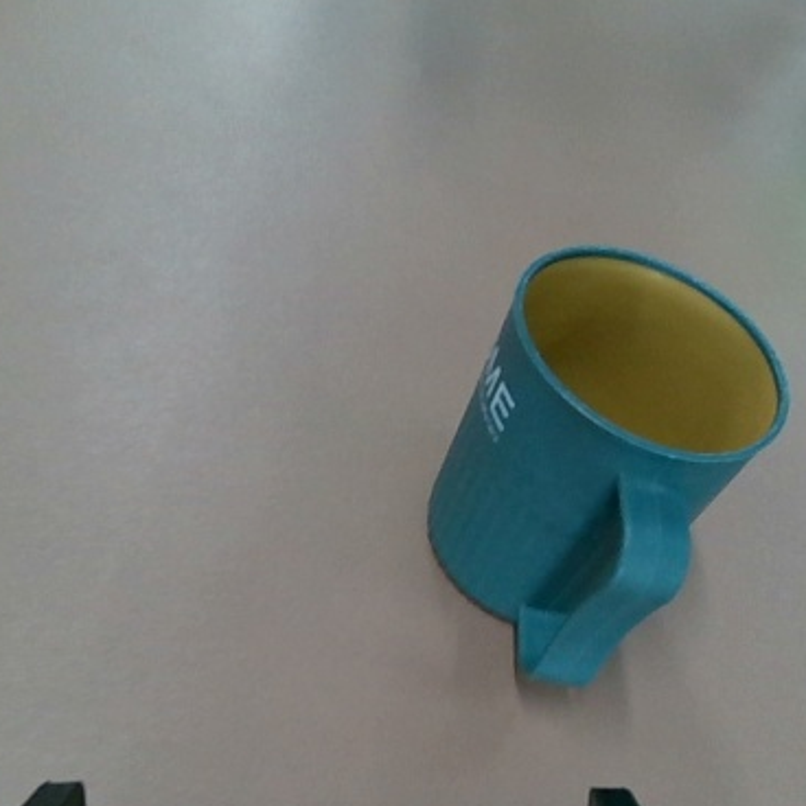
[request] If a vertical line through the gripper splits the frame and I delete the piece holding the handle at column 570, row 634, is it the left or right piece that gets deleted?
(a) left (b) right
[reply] (b)
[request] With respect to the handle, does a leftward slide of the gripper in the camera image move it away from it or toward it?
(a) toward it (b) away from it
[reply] (b)
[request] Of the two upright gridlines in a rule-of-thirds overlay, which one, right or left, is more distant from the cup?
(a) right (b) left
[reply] (b)
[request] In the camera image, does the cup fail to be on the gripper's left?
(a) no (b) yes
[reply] (b)
